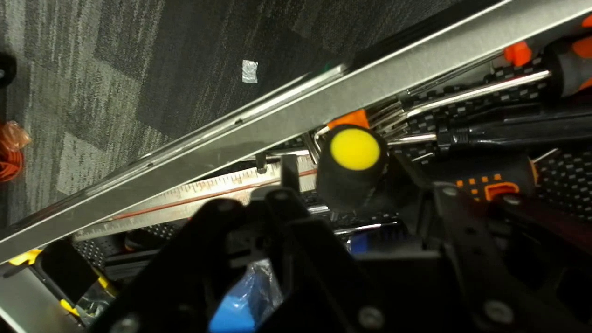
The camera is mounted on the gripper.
> Range to the point at [237, 35]? Answer in feet.
3.6 feet.
> I need to know: is the point at [49, 63] over 2 feet from the camera?
Yes.
> How much distance separates the camera from the point at [102, 61]? Answer in feet.
4.2 feet.
> Which has the lower depth value, the point at [510, 314] or the point at [83, 54]?
The point at [510, 314].
